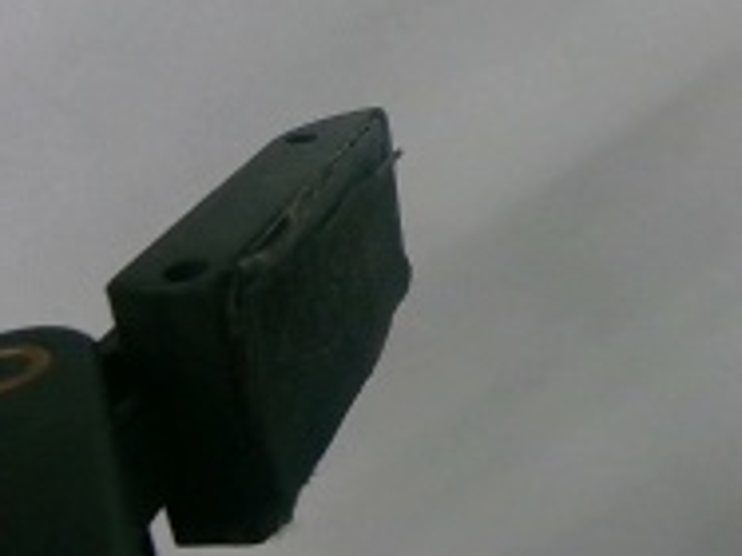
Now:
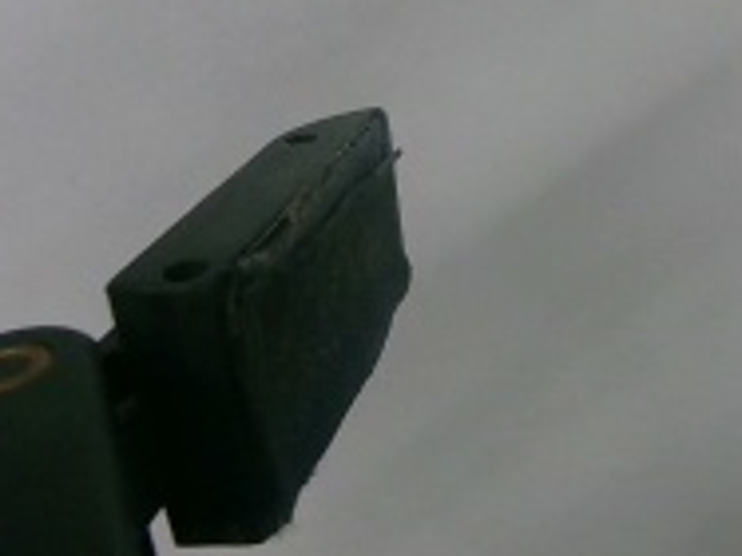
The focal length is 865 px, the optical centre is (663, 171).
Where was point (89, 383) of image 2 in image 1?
on the gripper
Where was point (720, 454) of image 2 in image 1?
out of view
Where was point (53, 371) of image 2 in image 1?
on the gripper
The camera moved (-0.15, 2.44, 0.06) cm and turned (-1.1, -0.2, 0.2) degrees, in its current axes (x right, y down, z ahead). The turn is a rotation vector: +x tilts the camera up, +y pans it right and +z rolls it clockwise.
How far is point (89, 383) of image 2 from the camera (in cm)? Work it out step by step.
In image 1: it moves with the camera, so can't triangulate
Depth ≈ 6.7 cm
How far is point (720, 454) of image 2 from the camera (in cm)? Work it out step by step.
In image 1: out of view, so can't triangulate
Depth ≈ 18.0 cm
